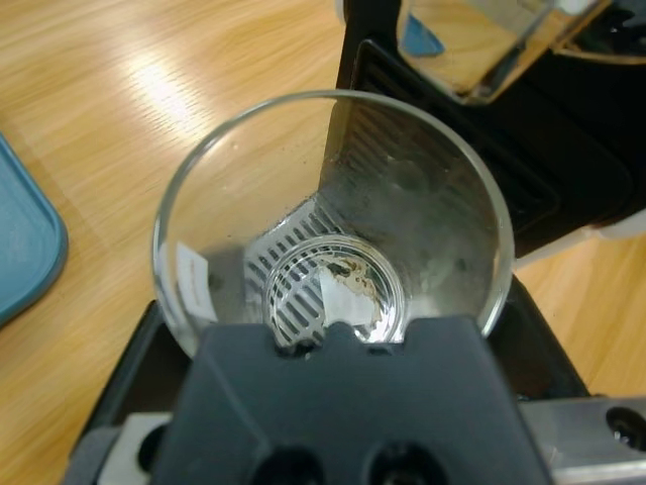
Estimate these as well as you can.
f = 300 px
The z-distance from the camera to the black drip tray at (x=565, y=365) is 69 millimetres.
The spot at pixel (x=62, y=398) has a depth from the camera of 133 millimetres.
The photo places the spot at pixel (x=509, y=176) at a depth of 78 millimetres.
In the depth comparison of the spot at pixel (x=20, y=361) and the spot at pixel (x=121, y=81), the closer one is the spot at pixel (x=20, y=361).
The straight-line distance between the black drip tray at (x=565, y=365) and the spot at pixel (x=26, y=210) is 240 millimetres.
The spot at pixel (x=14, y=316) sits 140 millimetres from the camera.
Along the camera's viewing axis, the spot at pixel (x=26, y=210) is 157 millimetres out.
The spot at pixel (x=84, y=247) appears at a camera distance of 158 millimetres.
